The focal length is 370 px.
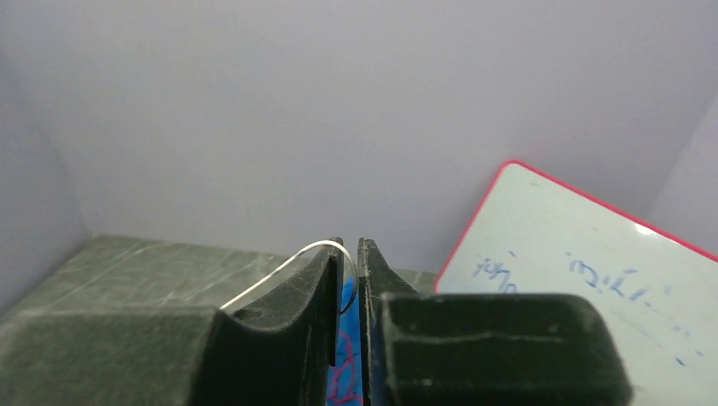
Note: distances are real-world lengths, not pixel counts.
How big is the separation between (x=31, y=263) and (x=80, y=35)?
1.566 feet

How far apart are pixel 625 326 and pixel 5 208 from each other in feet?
3.517

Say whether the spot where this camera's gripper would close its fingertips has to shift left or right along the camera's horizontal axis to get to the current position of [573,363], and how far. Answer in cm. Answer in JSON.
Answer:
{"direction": "right", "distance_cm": 2.3}

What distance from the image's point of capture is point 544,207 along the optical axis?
0.590m

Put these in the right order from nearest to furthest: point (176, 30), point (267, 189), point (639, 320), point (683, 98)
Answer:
point (639, 320)
point (683, 98)
point (176, 30)
point (267, 189)

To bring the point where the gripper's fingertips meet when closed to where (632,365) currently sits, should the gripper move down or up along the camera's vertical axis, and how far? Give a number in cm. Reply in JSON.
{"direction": "down", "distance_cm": 19.6}

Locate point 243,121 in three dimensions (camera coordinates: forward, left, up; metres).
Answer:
(0.688, 0.229, 0.150)

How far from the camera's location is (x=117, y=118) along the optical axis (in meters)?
0.725

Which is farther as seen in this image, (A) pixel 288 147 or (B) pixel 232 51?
(A) pixel 288 147

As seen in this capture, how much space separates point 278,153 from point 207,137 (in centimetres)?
14.3

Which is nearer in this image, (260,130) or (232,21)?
(232,21)

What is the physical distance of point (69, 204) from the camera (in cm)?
83.2

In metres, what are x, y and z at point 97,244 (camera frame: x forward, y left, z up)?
(0.860, 0.633, -0.101)

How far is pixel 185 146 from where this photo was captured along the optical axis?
736 mm

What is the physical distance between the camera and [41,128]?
2.474ft

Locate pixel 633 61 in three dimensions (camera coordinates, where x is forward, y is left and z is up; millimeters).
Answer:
(536, -396, 207)

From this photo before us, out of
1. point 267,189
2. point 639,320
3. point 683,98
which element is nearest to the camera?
point 639,320

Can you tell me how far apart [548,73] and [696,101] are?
0.725 ft

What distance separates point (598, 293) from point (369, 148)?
42.8cm

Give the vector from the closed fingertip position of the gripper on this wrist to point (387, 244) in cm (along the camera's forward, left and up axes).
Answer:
(63.6, -5.2, -7.3)

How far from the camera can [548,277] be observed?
1.866 ft

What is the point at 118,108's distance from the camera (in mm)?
713

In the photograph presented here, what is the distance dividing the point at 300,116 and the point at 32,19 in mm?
494

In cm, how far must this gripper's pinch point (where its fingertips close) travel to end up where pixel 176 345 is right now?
11.9

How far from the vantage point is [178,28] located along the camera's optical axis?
612 millimetres

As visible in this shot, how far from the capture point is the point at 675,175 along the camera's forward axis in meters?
0.596
